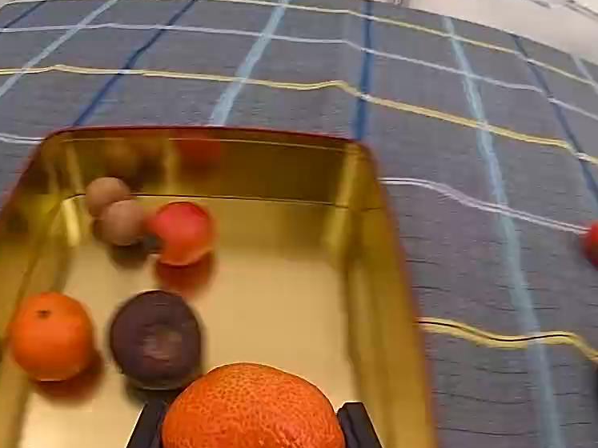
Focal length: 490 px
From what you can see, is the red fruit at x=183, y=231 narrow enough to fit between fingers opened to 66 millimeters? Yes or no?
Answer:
yes
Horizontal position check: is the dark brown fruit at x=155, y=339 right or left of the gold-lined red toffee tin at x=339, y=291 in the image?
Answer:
left
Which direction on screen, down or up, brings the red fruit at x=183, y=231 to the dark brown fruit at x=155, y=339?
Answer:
down
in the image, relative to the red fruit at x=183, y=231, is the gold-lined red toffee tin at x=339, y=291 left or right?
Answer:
right
